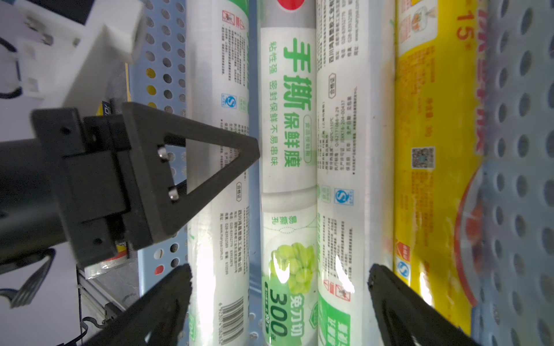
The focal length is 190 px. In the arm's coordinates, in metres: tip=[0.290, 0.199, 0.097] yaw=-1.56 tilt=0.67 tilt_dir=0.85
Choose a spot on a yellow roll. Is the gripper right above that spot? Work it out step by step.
Yellow roll: pixel (434, 180)
Spot straight below the gripper: (313, 244)
Error right in the picture ~ 0.065 m
Error up in the picture ~ 0.045 m
Picture right, in the arm's axes = (cos(yaw), sin(yaw)) = (cos(-1.56), sin(-1.56)) = (0.011, -1.000)
Picture up, in the arm's axes = (-sin(yaw), cos(yaw)) = (1.000, 0.011)
Move = error right * picture right + error up * picture up = 0.065 * (0.011, -1.000) + 0.045 * (1.000, 0.011) = (0.046, -0.065) m
Goal = tip + move = (0.290, 0.199) + (0.046, -0.065) = (0.336, 0.134) m
Distance to move = sqrt(0.046**2 + (-0.065)**2) = 0.080 m
Lined up (within 0.02 m)? 0.080 >= 0.02, so no
